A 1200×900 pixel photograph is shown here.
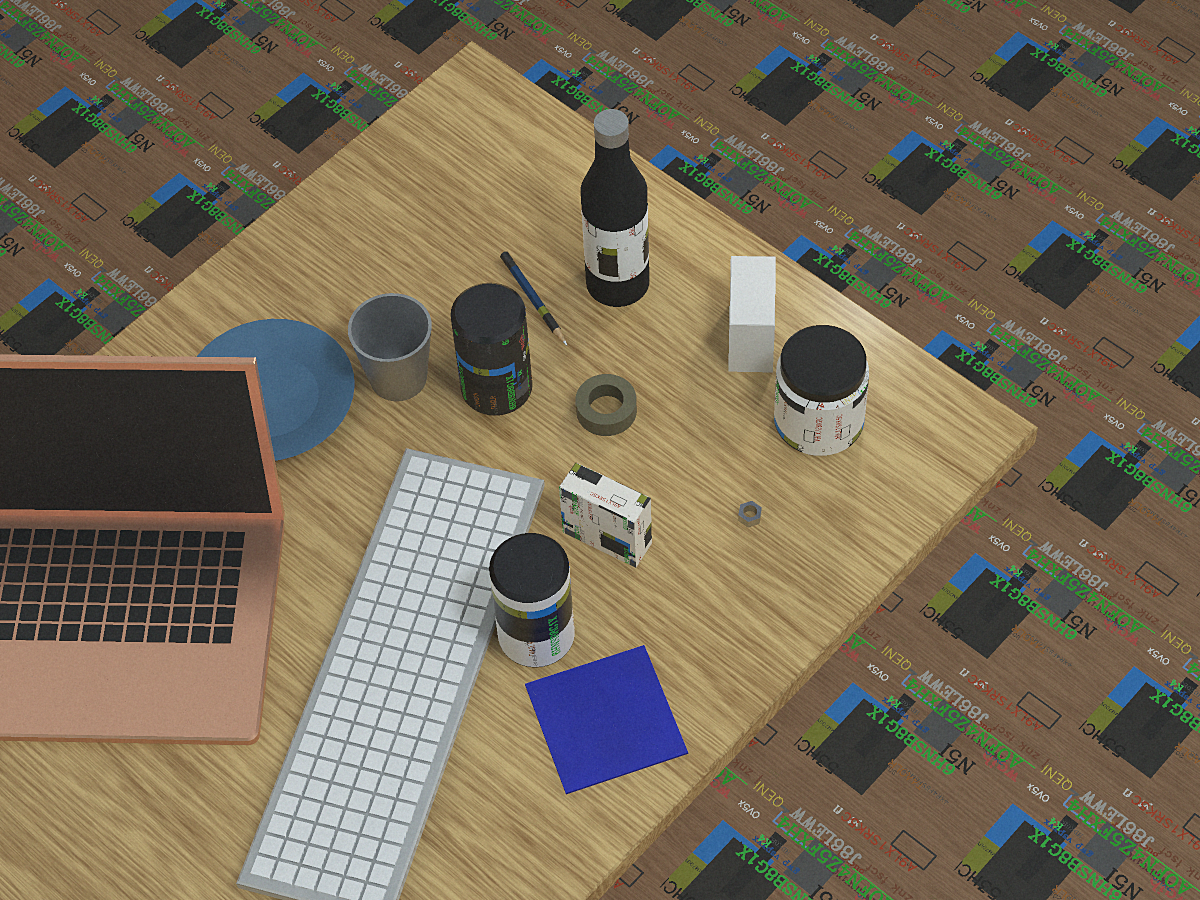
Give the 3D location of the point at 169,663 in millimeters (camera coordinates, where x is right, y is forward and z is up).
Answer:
(-368, 2156, -183)

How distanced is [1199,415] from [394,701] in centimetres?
146.6

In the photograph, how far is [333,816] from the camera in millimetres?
2069

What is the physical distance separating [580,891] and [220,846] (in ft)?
0.985

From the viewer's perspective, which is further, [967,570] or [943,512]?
[967,570]

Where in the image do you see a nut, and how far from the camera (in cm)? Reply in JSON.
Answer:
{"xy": [747, 508], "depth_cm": 223.0}

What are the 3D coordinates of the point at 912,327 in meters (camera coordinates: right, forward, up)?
(0.410, 3.309, 0.161)

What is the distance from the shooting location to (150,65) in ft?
11.795

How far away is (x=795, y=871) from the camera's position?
290.3 centimetres

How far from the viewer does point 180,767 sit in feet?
6.943

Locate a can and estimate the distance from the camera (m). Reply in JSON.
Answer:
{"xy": [492, 348], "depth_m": 2.203}

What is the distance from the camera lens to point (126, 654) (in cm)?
216.2

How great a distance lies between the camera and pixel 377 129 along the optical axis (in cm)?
248.3

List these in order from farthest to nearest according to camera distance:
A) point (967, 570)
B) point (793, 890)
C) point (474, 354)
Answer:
point (967, 570), point (793, 890), point (474, 354)

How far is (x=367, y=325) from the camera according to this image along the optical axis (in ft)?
7.505

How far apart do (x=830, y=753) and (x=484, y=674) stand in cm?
92.2

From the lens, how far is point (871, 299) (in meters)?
3.335

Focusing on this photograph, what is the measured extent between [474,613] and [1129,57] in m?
1.763

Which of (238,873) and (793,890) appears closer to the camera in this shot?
(238,873)
